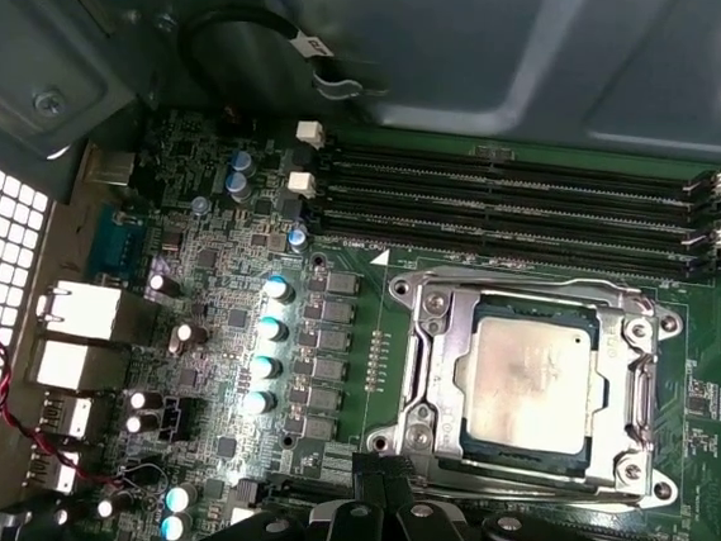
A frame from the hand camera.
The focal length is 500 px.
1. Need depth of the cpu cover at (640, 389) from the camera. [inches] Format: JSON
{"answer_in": 6.6}
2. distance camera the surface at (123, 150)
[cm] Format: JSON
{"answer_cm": 18.9}
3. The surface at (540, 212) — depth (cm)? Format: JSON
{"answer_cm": 18.7}
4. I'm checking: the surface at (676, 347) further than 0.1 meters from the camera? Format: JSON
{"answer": true}
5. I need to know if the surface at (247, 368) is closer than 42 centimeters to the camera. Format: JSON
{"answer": true}
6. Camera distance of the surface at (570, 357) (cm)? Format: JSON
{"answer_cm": 16.8}
